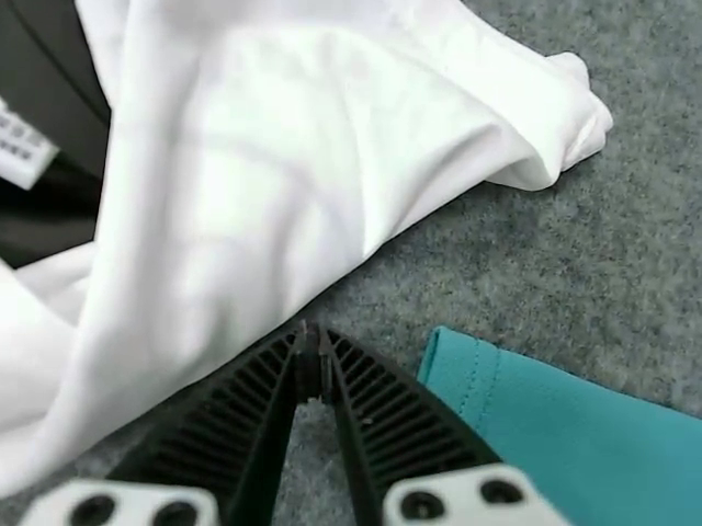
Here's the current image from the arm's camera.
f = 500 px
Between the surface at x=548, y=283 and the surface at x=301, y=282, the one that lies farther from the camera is the surface at x=548, y=283.
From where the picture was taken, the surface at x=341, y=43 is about 141 millimeters away.
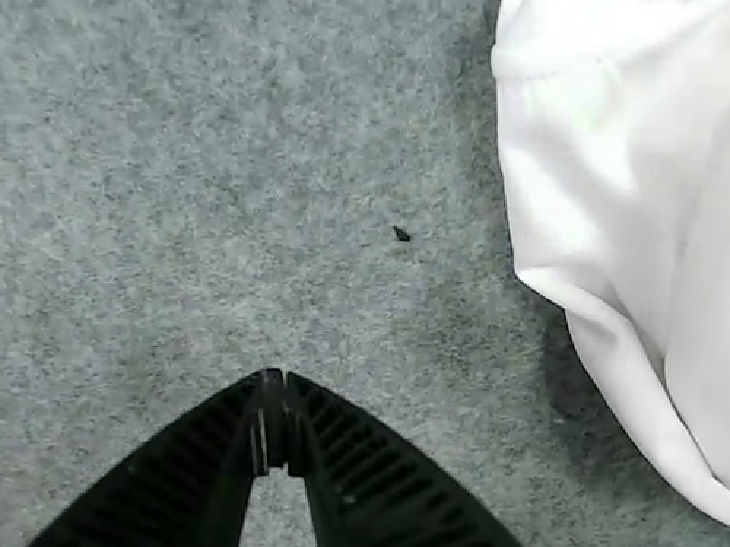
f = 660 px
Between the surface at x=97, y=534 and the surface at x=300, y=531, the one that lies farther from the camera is the surface at x=300, y=531.
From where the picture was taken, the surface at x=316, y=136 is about 189 millimeters away.
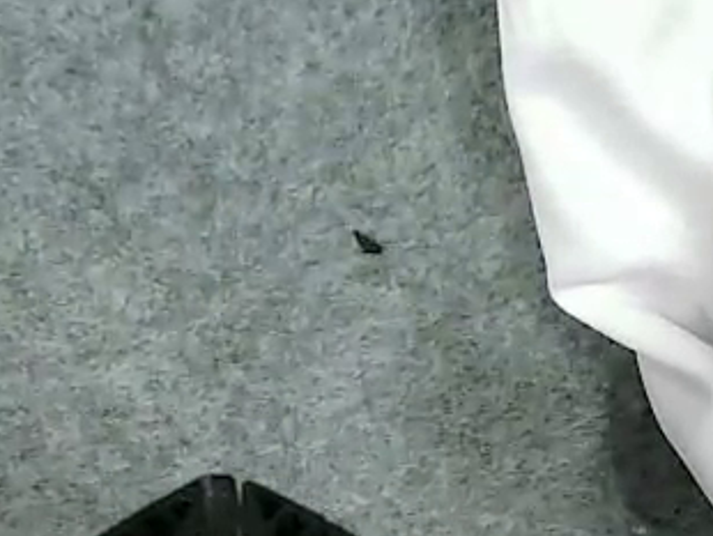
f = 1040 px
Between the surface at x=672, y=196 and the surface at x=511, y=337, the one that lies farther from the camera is the surface at x=511, y=337.
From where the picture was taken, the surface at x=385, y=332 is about 209 millimeters away.
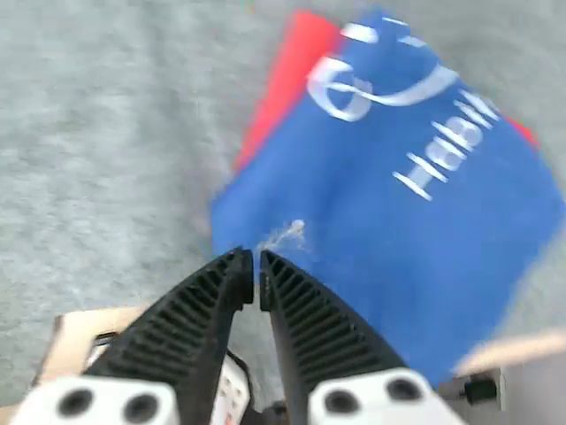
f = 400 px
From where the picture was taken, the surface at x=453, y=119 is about 229 millimeters away.
